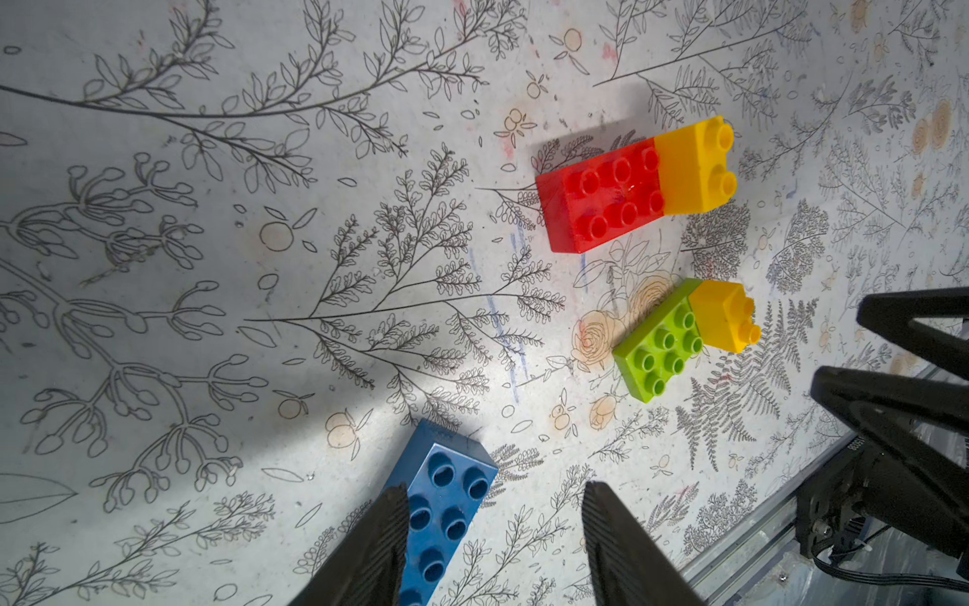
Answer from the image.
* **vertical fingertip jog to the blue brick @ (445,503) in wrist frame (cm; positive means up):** -3
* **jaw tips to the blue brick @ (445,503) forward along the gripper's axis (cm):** 2
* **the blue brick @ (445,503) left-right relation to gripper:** left
